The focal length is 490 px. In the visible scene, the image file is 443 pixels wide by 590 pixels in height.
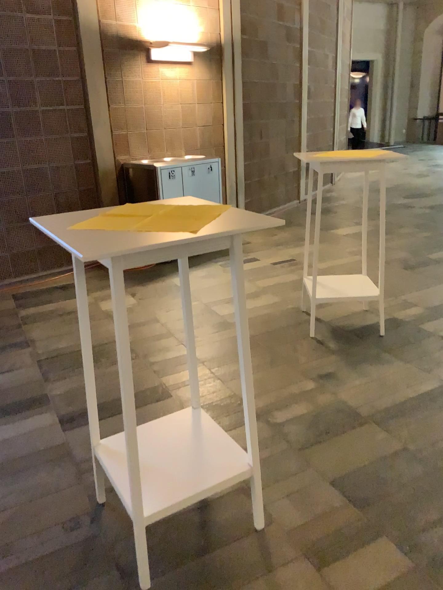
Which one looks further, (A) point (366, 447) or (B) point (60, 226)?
(A) point (366, 447)

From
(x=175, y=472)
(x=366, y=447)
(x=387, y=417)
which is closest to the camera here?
(x=175, y=472)

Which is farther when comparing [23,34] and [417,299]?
[23,34]

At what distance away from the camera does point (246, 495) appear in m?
2.03

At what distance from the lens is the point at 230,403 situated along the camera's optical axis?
2.69 metres

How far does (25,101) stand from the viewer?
4484 mm

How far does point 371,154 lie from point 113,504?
239cm

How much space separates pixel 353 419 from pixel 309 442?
298 mm

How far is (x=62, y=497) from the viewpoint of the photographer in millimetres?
2043

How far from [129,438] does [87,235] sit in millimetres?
596

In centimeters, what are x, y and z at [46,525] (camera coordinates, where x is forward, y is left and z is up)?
(191, 69, -91)

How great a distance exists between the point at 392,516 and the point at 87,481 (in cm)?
126

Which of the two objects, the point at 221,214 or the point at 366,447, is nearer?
the point at 221,214

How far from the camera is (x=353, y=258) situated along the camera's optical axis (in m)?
4.81

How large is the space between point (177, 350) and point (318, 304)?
3.45 feet

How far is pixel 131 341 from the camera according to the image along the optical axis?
3.47 m

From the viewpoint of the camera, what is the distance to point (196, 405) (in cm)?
208

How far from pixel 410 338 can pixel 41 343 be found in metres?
2.55

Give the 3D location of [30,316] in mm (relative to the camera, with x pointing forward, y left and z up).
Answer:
(3998, 1566, -183)

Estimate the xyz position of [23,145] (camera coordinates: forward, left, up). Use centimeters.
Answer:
(451, 183, 136)

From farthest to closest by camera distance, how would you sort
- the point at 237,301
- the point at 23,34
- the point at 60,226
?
the point at 23,34, the point at 237,301, the point at 60,226

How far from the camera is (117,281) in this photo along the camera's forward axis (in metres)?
1.29

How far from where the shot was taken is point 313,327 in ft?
11.3
